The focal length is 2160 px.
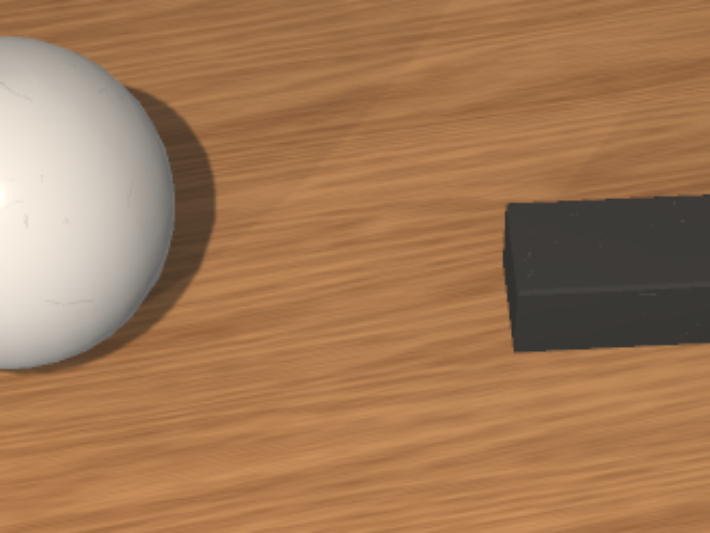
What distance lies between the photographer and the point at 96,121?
0.438 metres

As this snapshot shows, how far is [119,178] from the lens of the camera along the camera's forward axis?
438 mm

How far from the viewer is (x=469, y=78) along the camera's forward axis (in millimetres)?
534

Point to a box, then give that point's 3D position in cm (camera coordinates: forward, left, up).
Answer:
[661, 270], at (46.4, -6.6, -0.1)

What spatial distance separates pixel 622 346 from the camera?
0.476 meters

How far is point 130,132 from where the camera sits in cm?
44.5

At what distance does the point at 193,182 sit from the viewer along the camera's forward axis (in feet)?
1.682

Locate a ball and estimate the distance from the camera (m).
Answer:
(5, 201), 0.426 m
